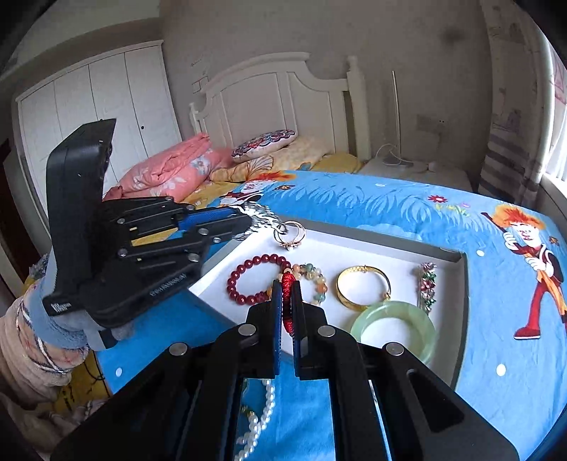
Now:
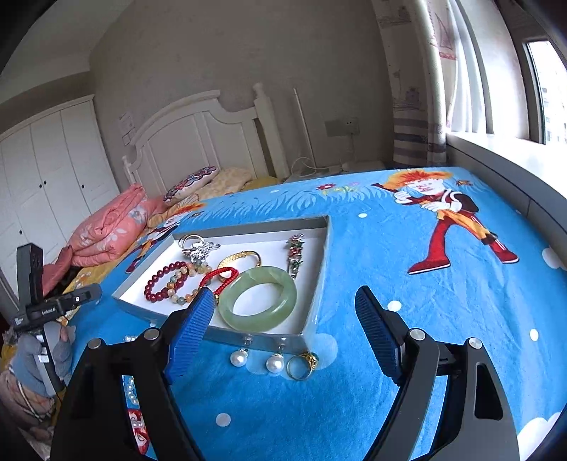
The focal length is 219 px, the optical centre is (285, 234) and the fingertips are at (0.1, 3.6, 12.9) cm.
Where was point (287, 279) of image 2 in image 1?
[431, 328]
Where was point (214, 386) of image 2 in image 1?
[332, 437]
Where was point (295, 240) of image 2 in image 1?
[427, 270]
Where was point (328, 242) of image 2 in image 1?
[469, 290]
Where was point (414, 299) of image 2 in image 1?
[514, 365]
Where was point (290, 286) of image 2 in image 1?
[434, 338]
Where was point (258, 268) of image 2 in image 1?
[396, 303]
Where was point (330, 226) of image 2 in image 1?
[468, 268]
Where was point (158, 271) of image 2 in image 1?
[246, 261]
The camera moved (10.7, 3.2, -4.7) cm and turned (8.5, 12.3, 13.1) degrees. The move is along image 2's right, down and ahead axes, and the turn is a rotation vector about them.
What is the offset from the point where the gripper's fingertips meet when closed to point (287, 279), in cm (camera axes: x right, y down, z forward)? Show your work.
Match in image 1: (431, 328)
Lens distortion: too large to triangulate
Depth: about 20.4 cm
Right of the camera = (x - centre x) * depth / focal length = (287 - 285) * 20.4 / 219 = 0.2 cm
Down from the camera = (y - centre y) * depth / focal length = (279 - 234) * 20.4 / 219 = 4.2 cm
Offset = (right, down, depth) - fingertips = (0.2, 4.2, 20.4) - (0.1, 3.6, 12.9) = (0.1, 0.6, 7.5) cm
Between the fingers? no
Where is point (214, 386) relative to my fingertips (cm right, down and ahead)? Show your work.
Match in image 1: (332, 437)
Lens distortion: too large to triangulate
Depth: about 14.1 cm
Right of the camera: about -5.8 cm
Down from the camera: about 12.5 cm
Offset = (right, down, depth) - fingertips = (-5.8, 12.5, 14.1) - (0.1, 3.6, 12.9) = (-5.9, 8.9, 1.2) cm
Between the fingers? no
